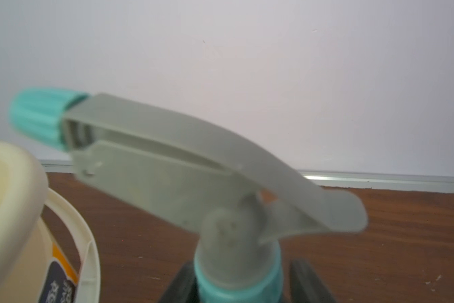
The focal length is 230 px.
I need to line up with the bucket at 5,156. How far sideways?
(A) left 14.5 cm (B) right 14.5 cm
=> (A)
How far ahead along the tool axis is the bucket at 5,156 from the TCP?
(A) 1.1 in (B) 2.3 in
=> (B)
